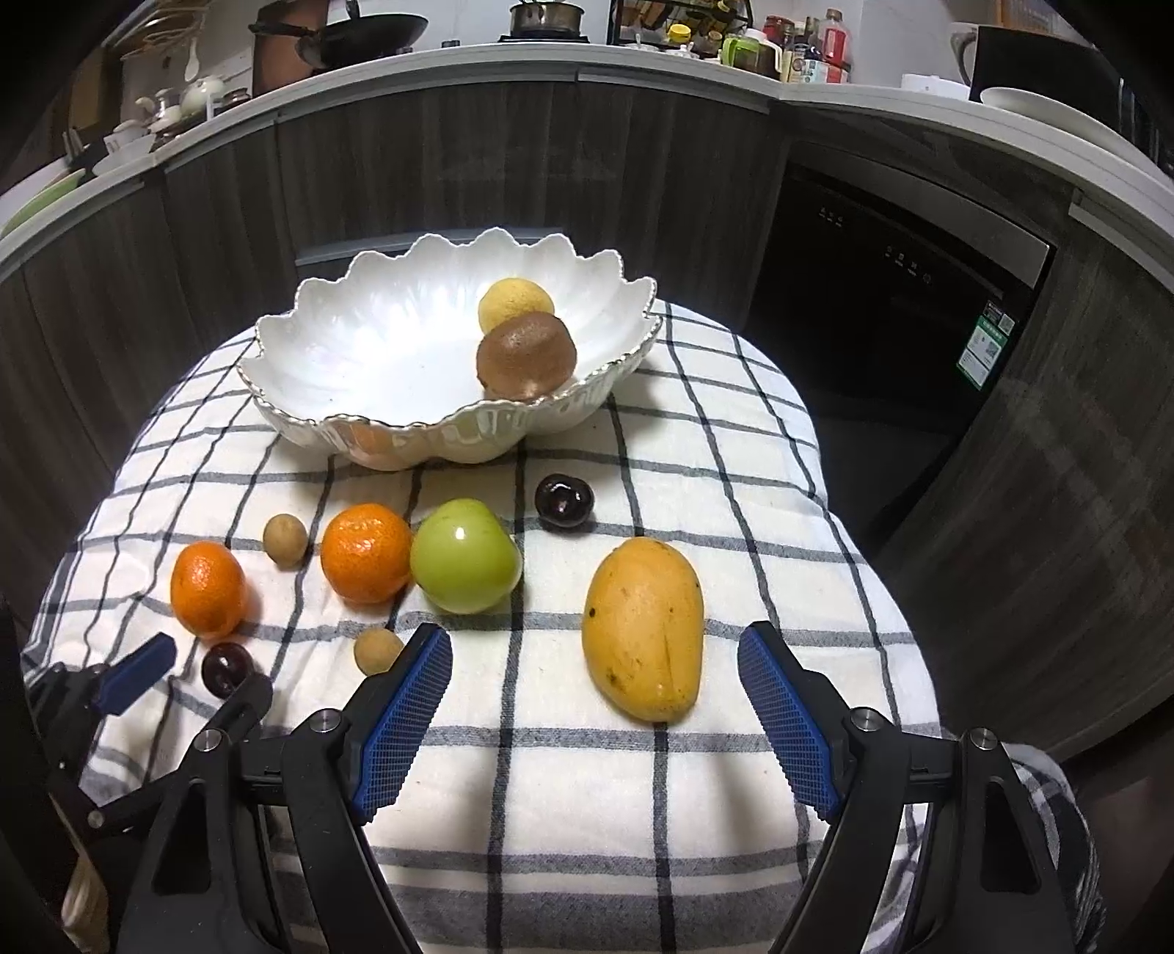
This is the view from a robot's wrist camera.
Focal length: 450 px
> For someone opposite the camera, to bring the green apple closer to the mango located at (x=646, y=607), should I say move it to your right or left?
Left.
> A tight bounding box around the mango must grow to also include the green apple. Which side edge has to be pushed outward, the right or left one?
Left.
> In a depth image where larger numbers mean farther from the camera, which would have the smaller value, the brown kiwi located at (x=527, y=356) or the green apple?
The green apple.
